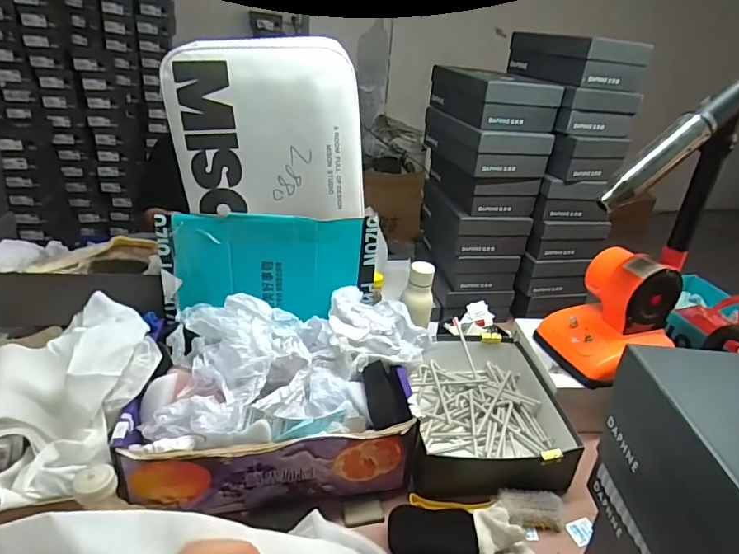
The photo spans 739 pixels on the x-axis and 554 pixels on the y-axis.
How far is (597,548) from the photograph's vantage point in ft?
2.02

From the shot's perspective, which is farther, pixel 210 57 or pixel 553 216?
pixel 553 216

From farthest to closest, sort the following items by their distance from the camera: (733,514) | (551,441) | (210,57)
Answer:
1. (551,441)
2. (210,57)
3. (733,514)

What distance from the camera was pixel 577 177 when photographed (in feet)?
3.34

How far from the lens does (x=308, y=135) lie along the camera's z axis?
753mm

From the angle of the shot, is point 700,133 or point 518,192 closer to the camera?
point 700,133

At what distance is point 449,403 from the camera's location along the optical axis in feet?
2.92

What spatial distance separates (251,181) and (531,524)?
673 mm

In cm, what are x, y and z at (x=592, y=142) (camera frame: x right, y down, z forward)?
(46.4, -28.0, 98.1)

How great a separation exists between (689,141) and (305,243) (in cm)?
61.6

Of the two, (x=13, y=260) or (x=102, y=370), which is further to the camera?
(x=13, y=260)

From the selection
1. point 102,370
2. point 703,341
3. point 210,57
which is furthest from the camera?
point 703,341

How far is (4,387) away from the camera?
0.68 m

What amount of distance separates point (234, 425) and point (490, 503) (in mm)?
387

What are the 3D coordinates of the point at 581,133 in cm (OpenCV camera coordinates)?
(44.2, -29.9, 98.8)

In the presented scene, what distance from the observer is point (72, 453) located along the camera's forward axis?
0.63m

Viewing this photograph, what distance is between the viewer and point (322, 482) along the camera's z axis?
2.299 ft

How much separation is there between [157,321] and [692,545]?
79.2 cm

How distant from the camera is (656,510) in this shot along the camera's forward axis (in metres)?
0.46

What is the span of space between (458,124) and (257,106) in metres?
0.48

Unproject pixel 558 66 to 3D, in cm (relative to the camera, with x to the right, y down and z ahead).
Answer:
(40.7, -45.2, 101.8)

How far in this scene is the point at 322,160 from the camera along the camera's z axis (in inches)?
30.32

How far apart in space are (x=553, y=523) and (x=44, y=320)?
882 mm
